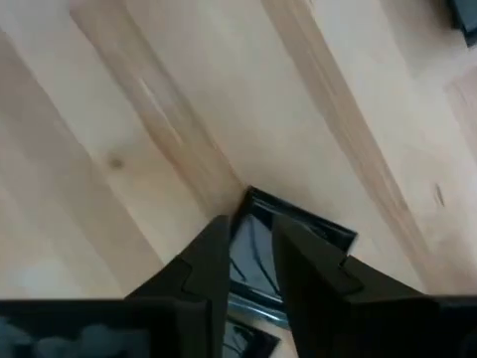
Q: The square black plate at pixel column 254, row 249 closer than 5 cm to the fingertips?
A: no
